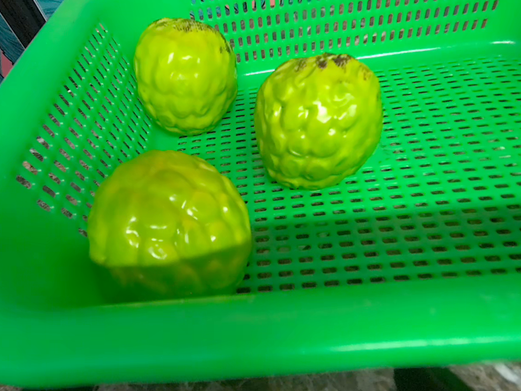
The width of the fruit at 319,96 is 69 mm.
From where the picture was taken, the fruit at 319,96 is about 156 mm away.
